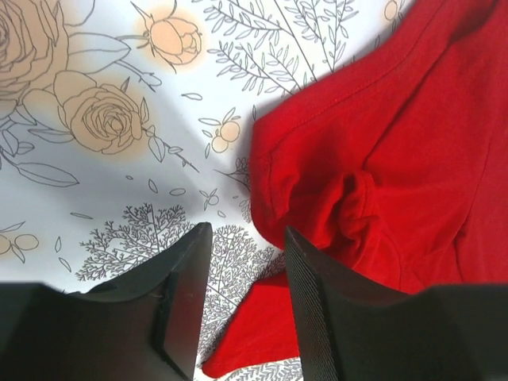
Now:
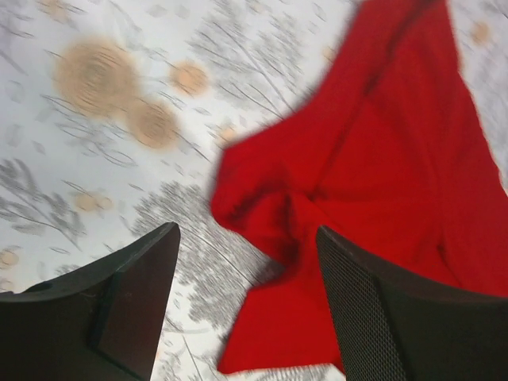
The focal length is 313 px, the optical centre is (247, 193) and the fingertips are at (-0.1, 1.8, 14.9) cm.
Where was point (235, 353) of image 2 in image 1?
[226, 353]
